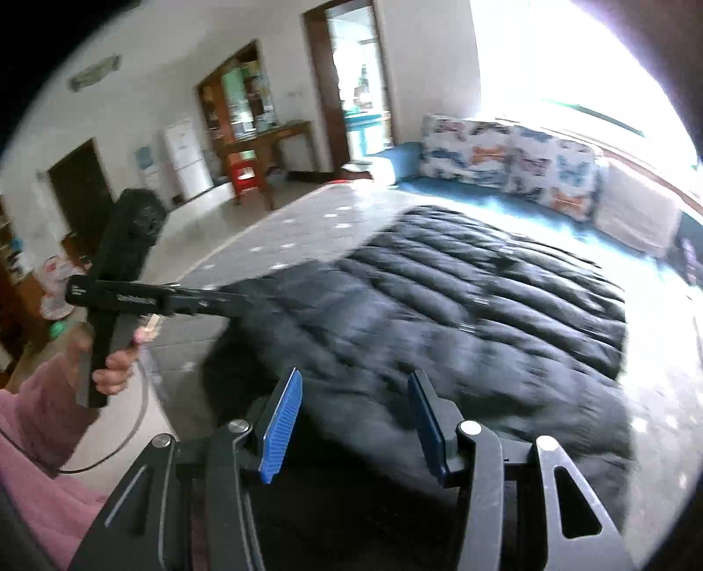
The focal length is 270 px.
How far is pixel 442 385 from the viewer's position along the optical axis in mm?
226

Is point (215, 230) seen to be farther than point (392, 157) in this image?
Yes

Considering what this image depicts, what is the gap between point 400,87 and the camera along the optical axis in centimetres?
134.7

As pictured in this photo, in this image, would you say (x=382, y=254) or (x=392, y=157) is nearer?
(x=382, y=254)

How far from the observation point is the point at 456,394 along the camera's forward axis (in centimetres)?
21.6

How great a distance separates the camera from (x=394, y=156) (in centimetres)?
131.7

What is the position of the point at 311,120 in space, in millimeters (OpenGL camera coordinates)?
(-379, 1636, -1998)

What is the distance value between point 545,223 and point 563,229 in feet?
0.301

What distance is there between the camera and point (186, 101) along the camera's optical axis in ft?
7.536

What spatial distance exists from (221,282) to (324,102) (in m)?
2.103

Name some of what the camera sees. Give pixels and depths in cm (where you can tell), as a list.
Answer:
- pink sleeve (39, 422)
- jacket (461, 307): 29.8 cm

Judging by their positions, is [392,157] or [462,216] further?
[392,157]

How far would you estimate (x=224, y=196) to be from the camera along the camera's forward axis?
9.192ft

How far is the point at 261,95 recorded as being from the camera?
6.897 ft

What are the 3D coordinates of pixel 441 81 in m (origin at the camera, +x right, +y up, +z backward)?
(0.537, 1.365, -1.176)

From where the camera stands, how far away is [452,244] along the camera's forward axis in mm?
376

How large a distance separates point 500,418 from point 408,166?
4.949 feet

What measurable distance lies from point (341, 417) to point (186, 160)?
3.803 metres
